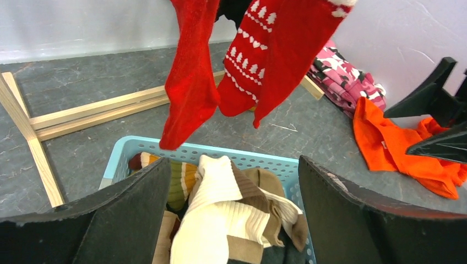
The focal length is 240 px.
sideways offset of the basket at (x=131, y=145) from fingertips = left by 14.0 centimeters
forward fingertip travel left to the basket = 11.2 centimeters
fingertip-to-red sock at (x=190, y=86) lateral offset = left by 3.0 centimeters
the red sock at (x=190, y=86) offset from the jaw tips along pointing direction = 5.0 centimeters
